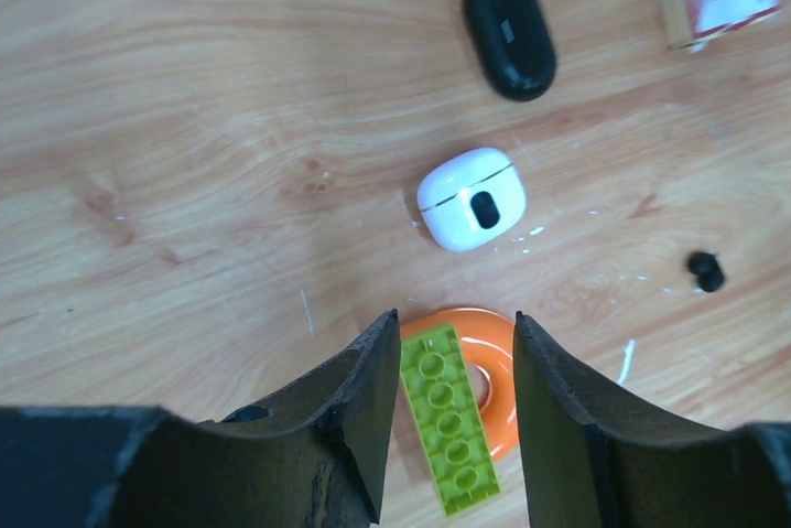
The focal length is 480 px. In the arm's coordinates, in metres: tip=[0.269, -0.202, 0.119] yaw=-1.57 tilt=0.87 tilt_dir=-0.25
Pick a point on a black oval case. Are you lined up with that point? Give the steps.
Black oval case: pixel (506, 21)
Spot straight below the gripper: (397, 288)
Offset right in the picture ≈ 0.047 m
Offset up in the picture ≈ 0.133 m
Picture right, in the arm's axes = (cos(yaw), sin(yaw)) = (cos(-1.57), sin(-1.57)) = (0.001, -1.000)
Picture up, in the arm's axes = (-sin(yaw), cos(yaw)) = (1.000, 0.001)
Move = offset right * picture right + offset up * picture up = 0.047 * (0.001, -1.000) + 0.133 * (1.000, 0.001) = (0.133, -0.047) m
Goal = tip + move = (0.269, -0.202) + (0.133, -0.047) = (0.402, -0.249) m
Length of the move = sqrt(0.133^2 + (-0.047)^2) = 0.141 m
Lined up (within 0.02 m)? 0.141 >= 0.02, so no
